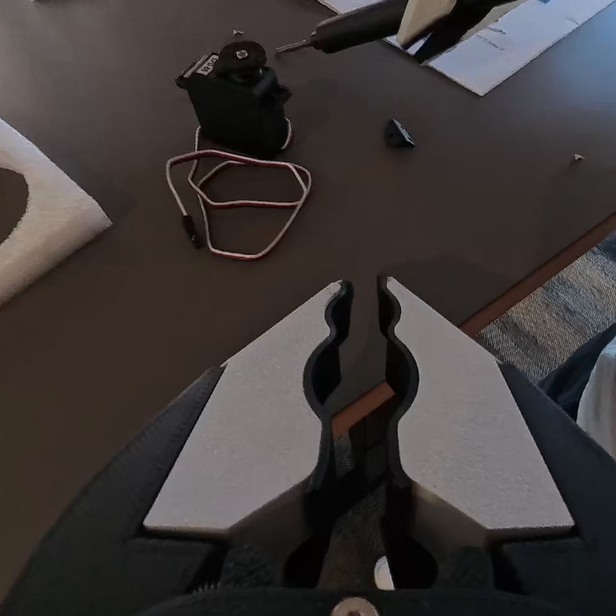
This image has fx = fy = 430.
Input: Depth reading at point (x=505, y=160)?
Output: 22.2 cm
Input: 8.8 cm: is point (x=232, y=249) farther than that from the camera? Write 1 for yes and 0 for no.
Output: 1
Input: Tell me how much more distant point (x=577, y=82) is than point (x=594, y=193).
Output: 4.2 cm
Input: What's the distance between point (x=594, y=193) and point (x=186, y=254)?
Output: 20.3 cm
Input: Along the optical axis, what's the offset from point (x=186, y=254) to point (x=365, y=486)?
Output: 80.6 cm
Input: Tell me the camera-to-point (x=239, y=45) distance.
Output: 20.7 cm
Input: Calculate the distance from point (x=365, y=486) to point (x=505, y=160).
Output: 94.6 cm
